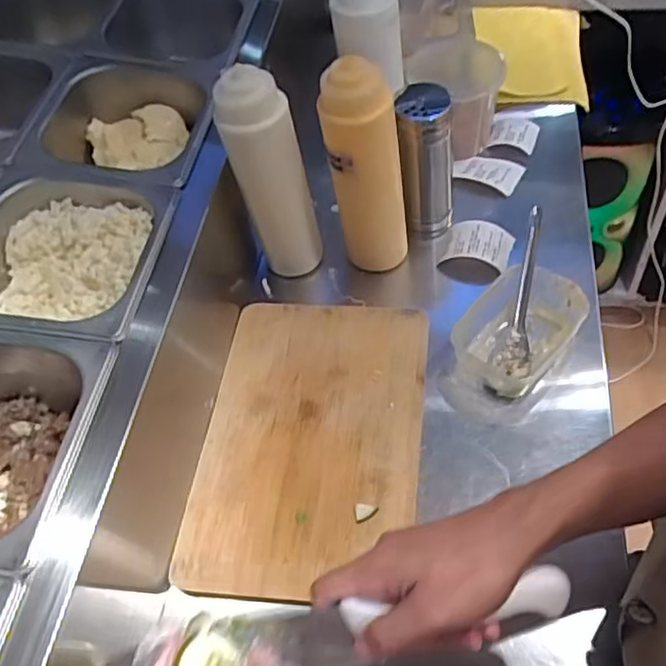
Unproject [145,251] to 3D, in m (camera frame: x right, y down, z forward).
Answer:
(-0.163, -0.071, 0.572)

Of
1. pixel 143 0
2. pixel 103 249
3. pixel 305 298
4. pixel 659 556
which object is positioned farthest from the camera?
pixel 143 0

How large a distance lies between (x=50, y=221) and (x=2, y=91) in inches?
9.27

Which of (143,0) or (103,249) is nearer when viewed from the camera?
(103,249)

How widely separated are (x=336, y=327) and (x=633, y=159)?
0.884 m

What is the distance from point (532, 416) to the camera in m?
0.578

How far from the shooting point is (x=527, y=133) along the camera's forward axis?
2.611ft

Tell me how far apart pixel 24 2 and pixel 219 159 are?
1.358ft

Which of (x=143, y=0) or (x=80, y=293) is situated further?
(x=143, y=0)

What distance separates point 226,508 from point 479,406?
0.826ft

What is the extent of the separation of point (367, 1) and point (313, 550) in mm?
565

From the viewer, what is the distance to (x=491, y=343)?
24.79 inches

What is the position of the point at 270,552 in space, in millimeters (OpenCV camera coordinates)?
(-51, 184, 528)

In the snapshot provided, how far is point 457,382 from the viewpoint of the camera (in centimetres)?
60.9

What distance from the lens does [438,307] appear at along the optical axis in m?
0.799

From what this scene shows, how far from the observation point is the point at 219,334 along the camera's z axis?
69.6cm

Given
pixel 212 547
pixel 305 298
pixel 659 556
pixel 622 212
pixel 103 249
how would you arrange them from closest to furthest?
pixel 659 556 < pixel 212 547 < pixel 103 249 < pixel 305 298 < pixel 622 212

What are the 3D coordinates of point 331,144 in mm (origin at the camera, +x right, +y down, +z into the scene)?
(0, -172, 584)

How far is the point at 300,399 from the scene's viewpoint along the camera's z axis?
1.962ft

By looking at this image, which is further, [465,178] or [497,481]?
[465,178]

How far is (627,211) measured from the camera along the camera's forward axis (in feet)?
4.325

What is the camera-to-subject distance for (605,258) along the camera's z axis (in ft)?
4.610

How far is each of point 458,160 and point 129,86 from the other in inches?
15.26
